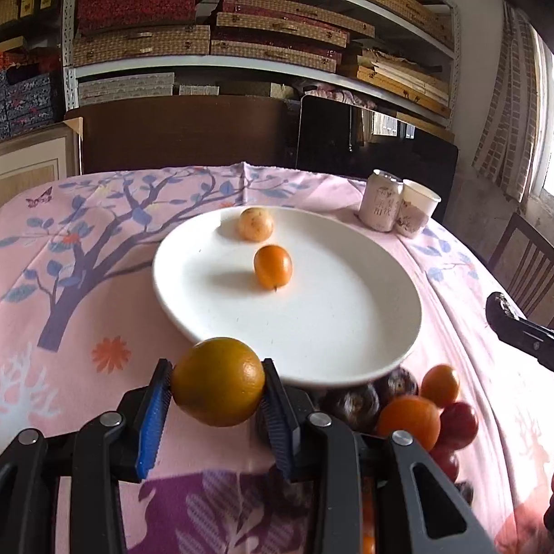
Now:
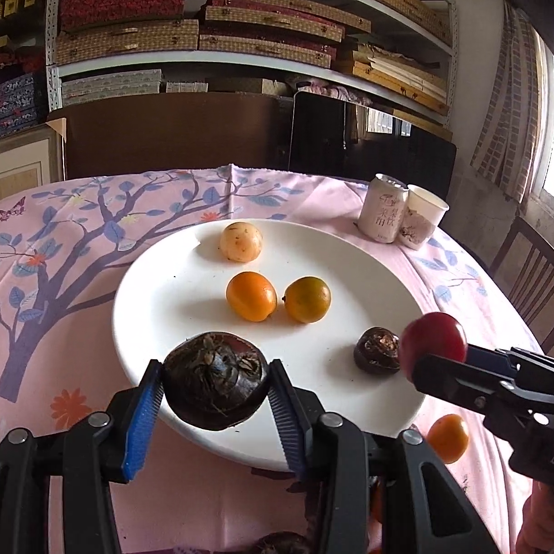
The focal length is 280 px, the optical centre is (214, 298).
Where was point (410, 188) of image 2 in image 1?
[404, 182]
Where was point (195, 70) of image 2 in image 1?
[206, 74]
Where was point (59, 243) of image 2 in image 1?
[91, 225]
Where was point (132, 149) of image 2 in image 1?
[146, 148]
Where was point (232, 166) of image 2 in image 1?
[244, 164]
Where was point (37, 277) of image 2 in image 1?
[72, 252]
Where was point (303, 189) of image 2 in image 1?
[309, 184]
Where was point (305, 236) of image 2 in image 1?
[312, 222]
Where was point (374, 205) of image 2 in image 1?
[372, 197]
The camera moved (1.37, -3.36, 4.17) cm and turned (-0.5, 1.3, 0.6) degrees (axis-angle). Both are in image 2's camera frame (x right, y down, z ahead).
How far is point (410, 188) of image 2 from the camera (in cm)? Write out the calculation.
Same point in image 1: (404, 182)
Lens distortion: too large to triangulate
Depth by eye ≈ 31.1 cm
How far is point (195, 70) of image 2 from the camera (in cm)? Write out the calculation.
Same point in image 1: (206, 74)
Lens distortion: too large to triangulate
Depth by eye ≈ 84.0 cm
